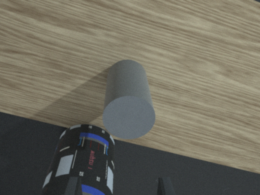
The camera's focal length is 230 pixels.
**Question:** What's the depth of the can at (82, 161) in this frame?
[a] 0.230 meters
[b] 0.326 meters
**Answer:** a

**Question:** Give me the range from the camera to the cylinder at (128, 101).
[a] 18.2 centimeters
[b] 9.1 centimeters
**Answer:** a

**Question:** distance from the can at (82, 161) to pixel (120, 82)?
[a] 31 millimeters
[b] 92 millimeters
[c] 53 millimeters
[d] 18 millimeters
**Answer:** b

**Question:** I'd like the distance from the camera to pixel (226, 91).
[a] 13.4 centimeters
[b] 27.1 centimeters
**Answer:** b

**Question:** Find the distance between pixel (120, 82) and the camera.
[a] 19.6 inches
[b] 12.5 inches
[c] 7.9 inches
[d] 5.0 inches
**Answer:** c

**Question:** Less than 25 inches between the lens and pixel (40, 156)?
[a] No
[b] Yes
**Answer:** b

